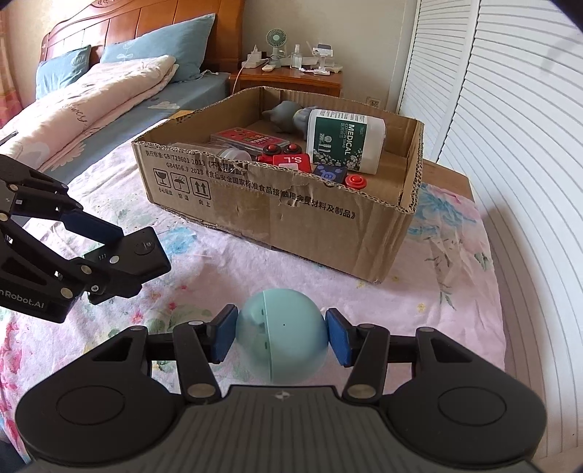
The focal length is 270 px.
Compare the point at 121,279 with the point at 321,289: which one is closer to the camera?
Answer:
The point at 121,279.
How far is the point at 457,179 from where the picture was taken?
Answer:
34.8 centimeters.
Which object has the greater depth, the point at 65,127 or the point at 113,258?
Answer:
The point at 65,127.
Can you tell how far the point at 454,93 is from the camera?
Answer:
52.1 centimeters.
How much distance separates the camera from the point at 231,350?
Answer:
17.1 centimeters.
